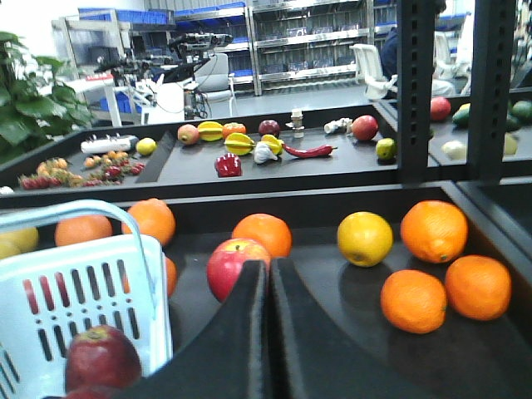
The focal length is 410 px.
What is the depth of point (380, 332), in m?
0.52
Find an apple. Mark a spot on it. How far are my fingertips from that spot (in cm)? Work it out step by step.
Where the fingertips would meet: pixel (264, 288), depth ≈ 12.0 cm
Apple: pixel (229, 255), depth ≈ 57.1 cm
Forward = object depth - fingertip depth = 57.1 - 12.0 = 45.1 cm
Right of the fingertips ≈ -4.8 cm
Down from the fingertips ≈ 6.7 cm
Straight-line distance = √(forward² + right² + down²) = √(45.1² + (-4.8)² + 6.7²) = 45.8 cm
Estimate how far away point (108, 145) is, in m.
1.45
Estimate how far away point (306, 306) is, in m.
0.09
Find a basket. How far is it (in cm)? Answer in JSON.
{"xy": [72, 283], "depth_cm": 47.5}
